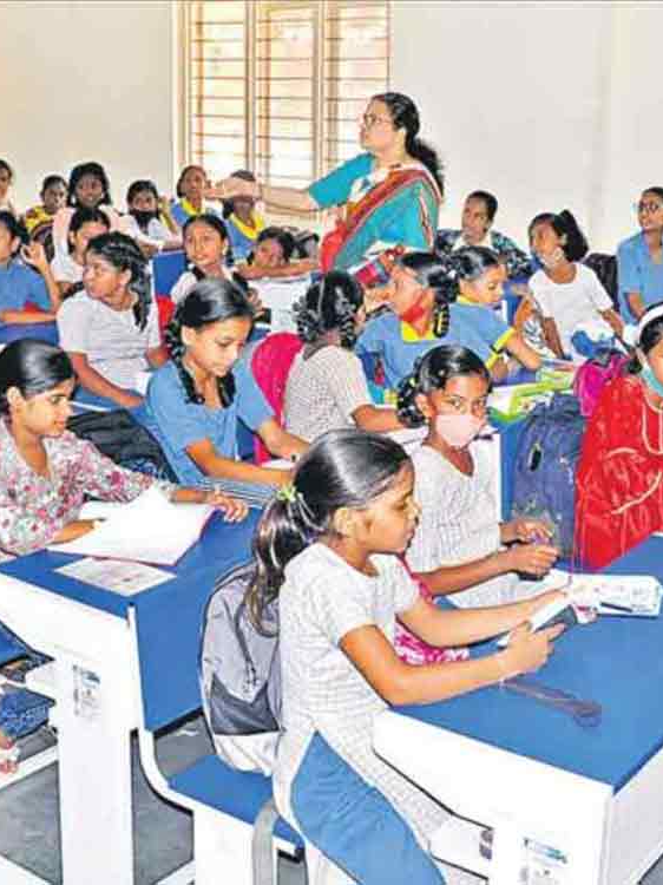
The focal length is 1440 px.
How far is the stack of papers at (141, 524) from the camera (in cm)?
333.6
